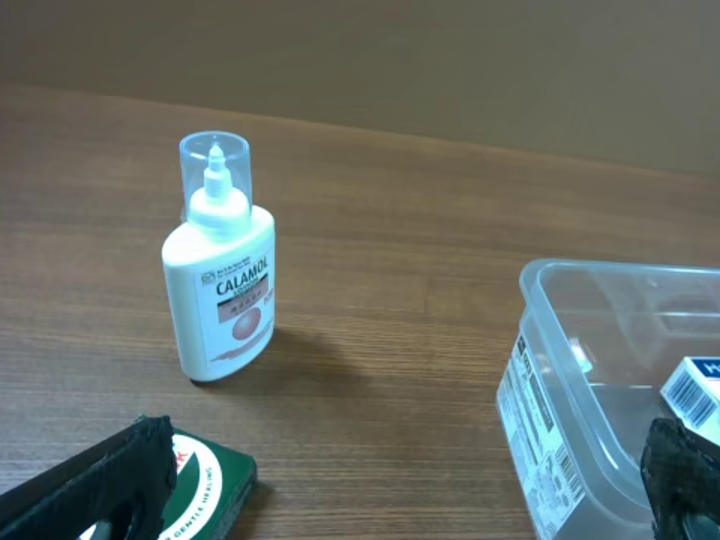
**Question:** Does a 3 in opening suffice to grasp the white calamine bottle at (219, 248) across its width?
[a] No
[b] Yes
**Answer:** b

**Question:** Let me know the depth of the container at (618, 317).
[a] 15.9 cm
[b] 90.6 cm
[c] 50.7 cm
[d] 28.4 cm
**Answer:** d

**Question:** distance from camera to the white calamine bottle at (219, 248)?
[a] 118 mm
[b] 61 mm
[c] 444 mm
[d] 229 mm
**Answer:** d

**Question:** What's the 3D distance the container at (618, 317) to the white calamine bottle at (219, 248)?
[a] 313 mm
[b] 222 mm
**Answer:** b

